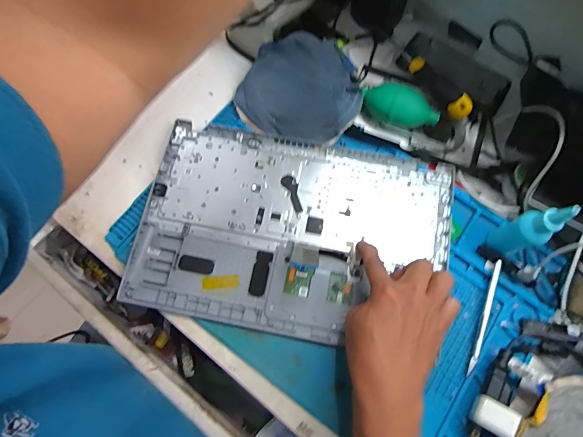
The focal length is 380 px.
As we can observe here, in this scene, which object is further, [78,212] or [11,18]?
[78,212]

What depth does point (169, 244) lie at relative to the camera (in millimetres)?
445

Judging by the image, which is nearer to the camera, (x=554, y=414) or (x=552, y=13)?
(x=554, y=414)

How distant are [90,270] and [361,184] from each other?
394 mm

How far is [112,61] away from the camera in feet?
0.651

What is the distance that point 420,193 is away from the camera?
46.6 centimetres

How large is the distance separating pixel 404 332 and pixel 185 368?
0.890 feet

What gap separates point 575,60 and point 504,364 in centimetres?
41.1

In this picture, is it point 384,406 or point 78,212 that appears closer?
point 384,406

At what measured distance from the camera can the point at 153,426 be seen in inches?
12.59

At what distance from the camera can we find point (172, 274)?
43.2 centimetres

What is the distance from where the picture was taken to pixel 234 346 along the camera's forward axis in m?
0.416

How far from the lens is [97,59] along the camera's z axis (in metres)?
0.193

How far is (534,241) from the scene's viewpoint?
1.289 ft

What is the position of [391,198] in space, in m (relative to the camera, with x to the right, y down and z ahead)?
(0.124, -0.025, 0.465)

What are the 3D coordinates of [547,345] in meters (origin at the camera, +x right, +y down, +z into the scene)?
(0.282, 0.140, 0.414)

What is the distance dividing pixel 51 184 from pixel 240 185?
27.8cm

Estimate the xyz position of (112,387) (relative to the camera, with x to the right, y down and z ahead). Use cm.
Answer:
(-15.1, 14.3, 31.9)

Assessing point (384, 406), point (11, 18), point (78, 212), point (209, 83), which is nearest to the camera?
point (11, 18)

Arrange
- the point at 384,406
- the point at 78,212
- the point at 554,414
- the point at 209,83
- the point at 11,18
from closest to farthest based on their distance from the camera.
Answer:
the point at 11,18, the point at 384,406, the point at 554,414, the point at 78,212, the point at 209,83

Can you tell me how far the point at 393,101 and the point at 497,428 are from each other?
0.366 meters

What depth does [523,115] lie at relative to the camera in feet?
1.548

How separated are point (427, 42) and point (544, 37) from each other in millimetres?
152
